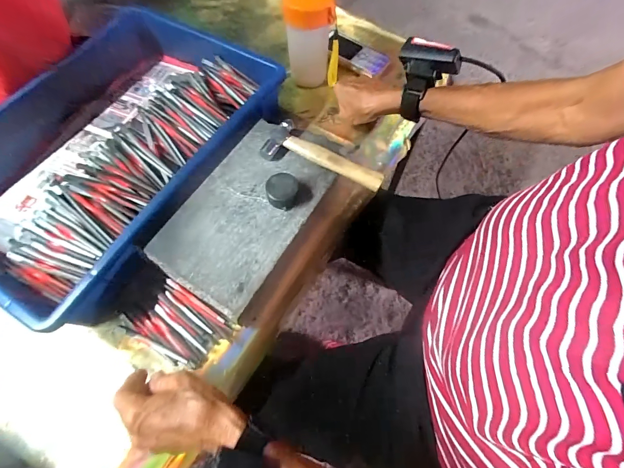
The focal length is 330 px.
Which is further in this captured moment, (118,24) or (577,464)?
(118,24)

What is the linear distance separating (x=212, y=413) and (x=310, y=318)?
2.189 feet

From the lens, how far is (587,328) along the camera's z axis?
0.584 feet

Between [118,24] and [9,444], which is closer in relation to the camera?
[9,444]

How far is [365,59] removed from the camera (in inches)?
21.84

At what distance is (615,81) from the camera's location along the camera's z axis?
271mm

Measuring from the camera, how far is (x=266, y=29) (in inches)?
23.87

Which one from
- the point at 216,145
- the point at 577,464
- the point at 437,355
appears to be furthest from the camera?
the point at 216,145

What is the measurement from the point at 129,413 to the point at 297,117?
17.05 inches

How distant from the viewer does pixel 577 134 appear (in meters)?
0.313

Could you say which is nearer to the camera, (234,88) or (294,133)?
(294,133)

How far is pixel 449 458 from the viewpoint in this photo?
337 mm

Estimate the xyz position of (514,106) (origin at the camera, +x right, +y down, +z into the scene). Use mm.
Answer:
(210, -133, 342)

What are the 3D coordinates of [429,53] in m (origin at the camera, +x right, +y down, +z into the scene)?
(0.136, -0.208, 0.380)

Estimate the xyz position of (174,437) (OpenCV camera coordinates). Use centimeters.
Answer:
(-10.7, 15.9, 25.7)

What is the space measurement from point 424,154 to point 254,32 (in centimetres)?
74.2

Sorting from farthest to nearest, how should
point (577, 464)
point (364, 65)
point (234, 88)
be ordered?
point (364, 65) > point (234, 88) > point (577, 464)

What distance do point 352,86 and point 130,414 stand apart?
1.440ft

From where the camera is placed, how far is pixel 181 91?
0.451 meters

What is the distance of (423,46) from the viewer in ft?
1.258

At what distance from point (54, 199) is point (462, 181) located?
1.123 metres

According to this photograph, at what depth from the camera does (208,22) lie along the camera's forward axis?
597 millimetres

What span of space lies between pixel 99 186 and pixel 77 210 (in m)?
0.035
